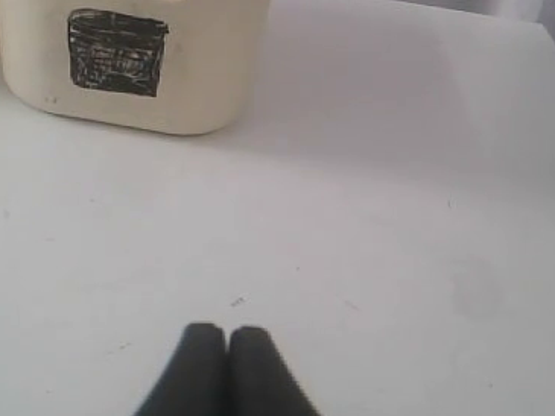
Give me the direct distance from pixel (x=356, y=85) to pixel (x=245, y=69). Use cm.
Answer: 14.5 centimeters
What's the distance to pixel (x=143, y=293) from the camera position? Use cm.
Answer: 36.2 centimeters
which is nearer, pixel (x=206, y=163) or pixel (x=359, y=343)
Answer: pixel (x=359, y=343)
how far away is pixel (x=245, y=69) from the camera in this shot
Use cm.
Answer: 45.0 centimeters
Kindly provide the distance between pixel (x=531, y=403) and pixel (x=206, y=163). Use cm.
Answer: 22.0 centimeters
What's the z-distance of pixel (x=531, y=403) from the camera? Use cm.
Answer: 35.7 centimeters
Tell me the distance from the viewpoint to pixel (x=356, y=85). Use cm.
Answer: 57.1 centimeters
